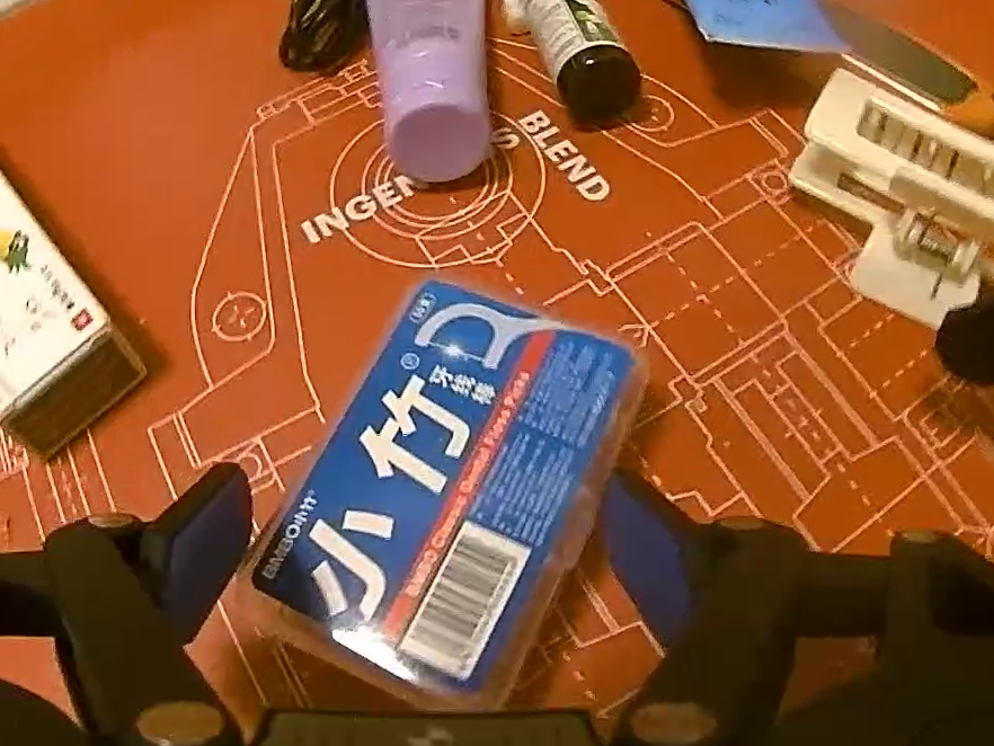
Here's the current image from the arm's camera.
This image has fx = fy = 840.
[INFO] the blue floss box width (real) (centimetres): 5
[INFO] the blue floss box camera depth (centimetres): 14
